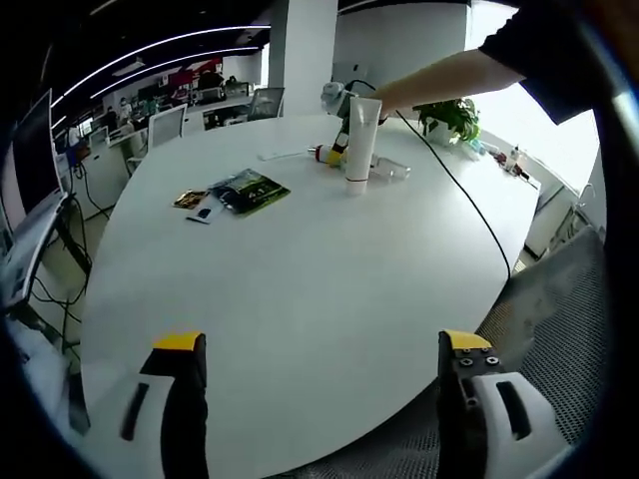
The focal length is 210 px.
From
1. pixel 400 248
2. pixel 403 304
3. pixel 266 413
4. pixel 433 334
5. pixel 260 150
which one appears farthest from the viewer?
pixel 260 150

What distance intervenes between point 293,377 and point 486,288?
29.6 cm

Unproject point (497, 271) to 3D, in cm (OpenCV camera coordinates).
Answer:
(30.3, 5.7, 27.2)

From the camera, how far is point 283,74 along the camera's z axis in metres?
2.100

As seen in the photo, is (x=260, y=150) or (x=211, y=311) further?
(x=260, y=150)

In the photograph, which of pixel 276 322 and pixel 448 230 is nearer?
pixel 276 322

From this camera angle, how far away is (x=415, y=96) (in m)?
0.325

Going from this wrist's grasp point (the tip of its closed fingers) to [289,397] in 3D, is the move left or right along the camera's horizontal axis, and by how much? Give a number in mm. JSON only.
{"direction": "left", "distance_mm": 29}

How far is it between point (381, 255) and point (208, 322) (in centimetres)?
23.9

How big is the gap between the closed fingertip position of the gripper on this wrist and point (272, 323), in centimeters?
10.4

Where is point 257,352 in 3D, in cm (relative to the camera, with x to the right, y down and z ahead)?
(-6.6, 11.2, 18.0)

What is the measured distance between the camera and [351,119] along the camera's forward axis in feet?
1.002

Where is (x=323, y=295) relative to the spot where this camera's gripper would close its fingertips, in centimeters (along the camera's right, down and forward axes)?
(0.3, 1.4, 11.2)

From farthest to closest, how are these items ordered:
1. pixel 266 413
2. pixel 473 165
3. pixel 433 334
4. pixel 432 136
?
pixel 432 136
pixel 473 165
pixel 433 334
pixel 266 413

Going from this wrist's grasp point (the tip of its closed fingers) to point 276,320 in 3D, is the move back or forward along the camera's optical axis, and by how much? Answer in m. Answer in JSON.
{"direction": "forward", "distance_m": 0.084}

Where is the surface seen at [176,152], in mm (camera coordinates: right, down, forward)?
(-564, -332, 609)

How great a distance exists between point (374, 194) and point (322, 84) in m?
2.914

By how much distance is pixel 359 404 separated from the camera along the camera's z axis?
14.7 centimetres

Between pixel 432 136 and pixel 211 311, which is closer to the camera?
pixel 211 311

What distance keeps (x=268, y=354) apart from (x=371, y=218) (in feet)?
0.871

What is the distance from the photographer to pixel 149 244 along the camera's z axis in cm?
26.9

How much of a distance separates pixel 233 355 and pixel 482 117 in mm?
2733

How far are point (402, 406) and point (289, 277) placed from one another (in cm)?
19.6

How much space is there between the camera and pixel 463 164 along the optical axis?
2.257 ft

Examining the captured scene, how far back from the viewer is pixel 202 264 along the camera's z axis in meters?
0.253

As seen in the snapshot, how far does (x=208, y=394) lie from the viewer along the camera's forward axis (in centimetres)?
13.7

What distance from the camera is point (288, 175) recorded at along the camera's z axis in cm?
45.0
